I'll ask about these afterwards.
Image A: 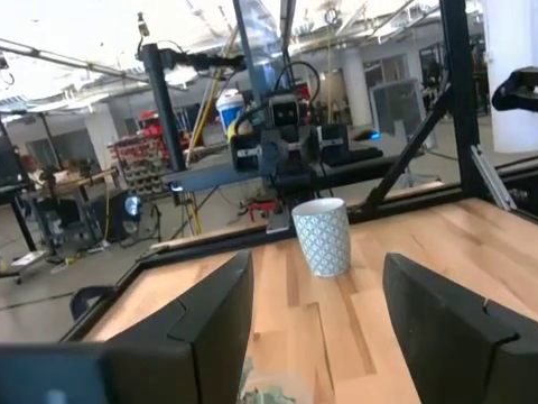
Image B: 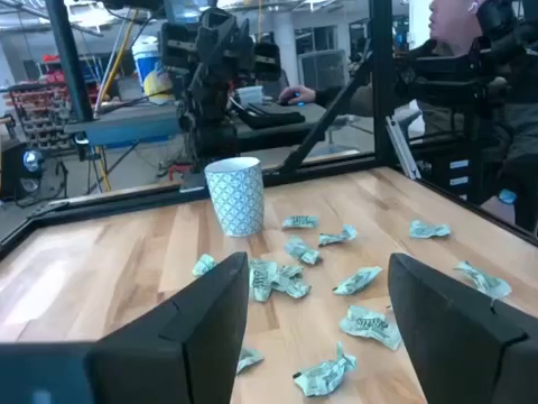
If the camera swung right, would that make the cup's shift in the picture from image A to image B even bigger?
Yes
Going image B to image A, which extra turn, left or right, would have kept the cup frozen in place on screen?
Right
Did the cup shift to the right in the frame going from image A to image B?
No
